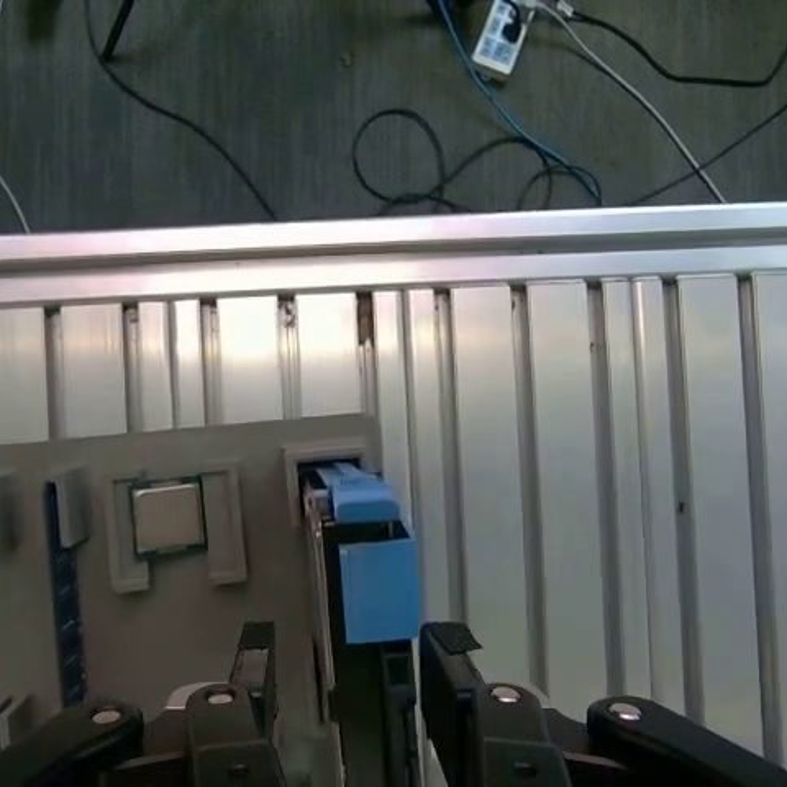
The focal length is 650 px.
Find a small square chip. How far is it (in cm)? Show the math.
Pixel: (168, 517)
Edge pixels: (165, 483), (170, 553)
Apparent size = sqrt((170 - 165)^2 + (553 - 483)^2) = 70 px
True size: about 3.4 cm
Distance from the camera = focal length * true size / apparent size = 650 * 3.4 / 70 = 31.6 cm
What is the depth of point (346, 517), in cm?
17.1
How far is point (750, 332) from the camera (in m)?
0.34
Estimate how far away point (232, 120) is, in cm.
118.4
